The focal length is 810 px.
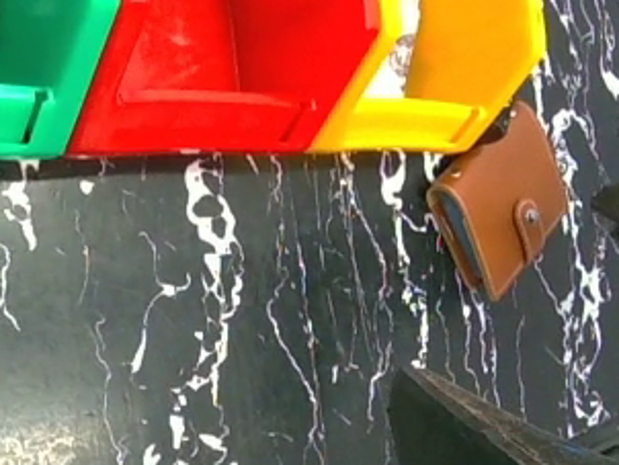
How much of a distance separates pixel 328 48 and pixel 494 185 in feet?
0.601

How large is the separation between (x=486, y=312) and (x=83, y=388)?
0.276 metres

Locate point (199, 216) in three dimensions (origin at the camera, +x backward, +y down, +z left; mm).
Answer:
(-359, -7, 49)

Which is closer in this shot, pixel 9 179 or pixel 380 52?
pixel 9 179

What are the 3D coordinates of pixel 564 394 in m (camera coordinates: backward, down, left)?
(-0.557, 0.107, -0.165)

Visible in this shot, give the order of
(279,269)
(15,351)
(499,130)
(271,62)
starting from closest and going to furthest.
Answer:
(15,351), (271,62), (279,269), (499,130)

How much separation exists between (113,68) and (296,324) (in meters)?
0.174

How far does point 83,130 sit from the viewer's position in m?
0.276

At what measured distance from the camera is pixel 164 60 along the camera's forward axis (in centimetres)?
34.9

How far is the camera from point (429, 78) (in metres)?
0.450

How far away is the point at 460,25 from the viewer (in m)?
0.436

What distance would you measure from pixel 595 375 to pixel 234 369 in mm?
320

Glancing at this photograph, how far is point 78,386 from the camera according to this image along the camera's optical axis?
0.308m

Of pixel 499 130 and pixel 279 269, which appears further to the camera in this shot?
pixel 499 130

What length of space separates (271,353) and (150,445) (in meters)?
0.078

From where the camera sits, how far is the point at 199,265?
0.356 metres

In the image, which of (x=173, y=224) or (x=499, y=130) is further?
(x=499, y=130)

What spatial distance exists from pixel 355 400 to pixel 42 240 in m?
0.191

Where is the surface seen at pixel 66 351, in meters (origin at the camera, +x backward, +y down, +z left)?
(-0.305, 0.047, 0.096)

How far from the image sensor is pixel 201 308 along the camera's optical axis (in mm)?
355

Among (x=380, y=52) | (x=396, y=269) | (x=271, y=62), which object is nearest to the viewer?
(x=380, y=52)

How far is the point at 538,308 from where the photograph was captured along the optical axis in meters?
0.543

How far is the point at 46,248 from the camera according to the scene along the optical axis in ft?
0.997
